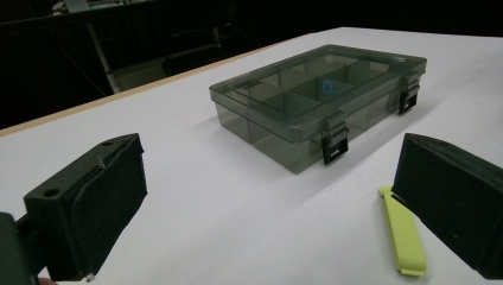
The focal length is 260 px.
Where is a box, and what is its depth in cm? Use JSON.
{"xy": [307, 115], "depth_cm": 20.0}
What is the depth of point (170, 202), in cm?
20.3
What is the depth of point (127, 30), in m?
1.66
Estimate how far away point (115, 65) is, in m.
1.55
